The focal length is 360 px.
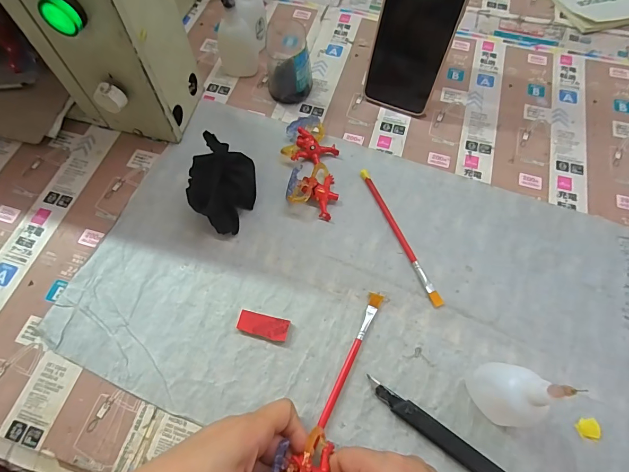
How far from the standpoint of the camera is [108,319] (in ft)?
1.040

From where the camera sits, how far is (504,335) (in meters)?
0.312

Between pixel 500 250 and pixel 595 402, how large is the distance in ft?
0.459

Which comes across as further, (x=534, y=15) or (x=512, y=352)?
(x=534, y=15)

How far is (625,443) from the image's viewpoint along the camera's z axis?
0.898 feet

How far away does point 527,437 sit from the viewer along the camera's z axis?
27.8 cm

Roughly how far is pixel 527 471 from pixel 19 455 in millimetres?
383

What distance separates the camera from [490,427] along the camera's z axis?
28.2cm

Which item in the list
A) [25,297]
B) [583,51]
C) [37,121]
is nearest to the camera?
[25,297]

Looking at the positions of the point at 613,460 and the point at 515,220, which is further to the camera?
the point at 515,220

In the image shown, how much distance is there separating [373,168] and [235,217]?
152mm

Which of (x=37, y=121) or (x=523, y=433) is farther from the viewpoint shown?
(x=37, y=121)

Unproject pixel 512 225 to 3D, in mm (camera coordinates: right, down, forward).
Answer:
(195, -10, 357)

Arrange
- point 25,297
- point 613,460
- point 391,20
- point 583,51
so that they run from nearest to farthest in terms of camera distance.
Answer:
point 613,460, point 25,297, point 583,51, point 391,20

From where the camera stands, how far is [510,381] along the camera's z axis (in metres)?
0.243

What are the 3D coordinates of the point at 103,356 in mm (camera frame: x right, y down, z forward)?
(-176, 101, 302)

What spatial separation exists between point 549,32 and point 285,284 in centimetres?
47.9

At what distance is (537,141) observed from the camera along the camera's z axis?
0.401 meters

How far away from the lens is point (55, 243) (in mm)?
348

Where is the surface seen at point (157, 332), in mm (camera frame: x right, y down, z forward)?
(-136, 83, 312)

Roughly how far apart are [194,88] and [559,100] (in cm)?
42.7

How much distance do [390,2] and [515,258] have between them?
40.8cm

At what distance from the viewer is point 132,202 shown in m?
0.368
